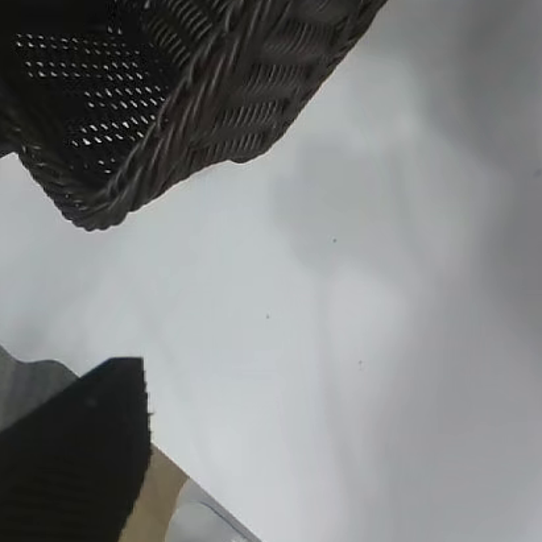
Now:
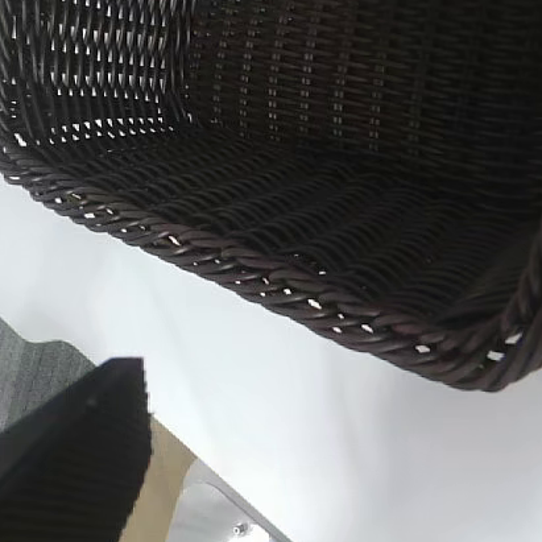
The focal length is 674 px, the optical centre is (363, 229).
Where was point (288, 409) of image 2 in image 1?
[280, 427]
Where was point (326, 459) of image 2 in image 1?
[319, 477]
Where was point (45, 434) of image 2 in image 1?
on the gripper
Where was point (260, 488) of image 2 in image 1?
[253, 507]
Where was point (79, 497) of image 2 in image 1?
on the gripper
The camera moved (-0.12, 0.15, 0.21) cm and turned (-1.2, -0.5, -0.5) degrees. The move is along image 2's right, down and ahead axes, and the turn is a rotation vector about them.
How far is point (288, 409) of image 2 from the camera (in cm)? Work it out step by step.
Match in image 1: (280, 427)
Lens distortion: small
Without the rotation = (280, 427) rotated by (1.2, 0.5, 0.5) degrees = (285, 411)
Parallax in x = 285 − 288 = -3 px, too small to triangulate
Depth by eye ≈ 34.8 cm
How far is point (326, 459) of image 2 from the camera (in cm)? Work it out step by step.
Match in image 1: (319, 477)
Lens distortion: small
Without the rotation = (319, 477) rotated by (1.2, 0.5, 0.5) degrees = (323, 461)
Parallax in x = 323 − 326 = -3 px, too small to triangulate
Depth by eye ≈ 33.4 cm
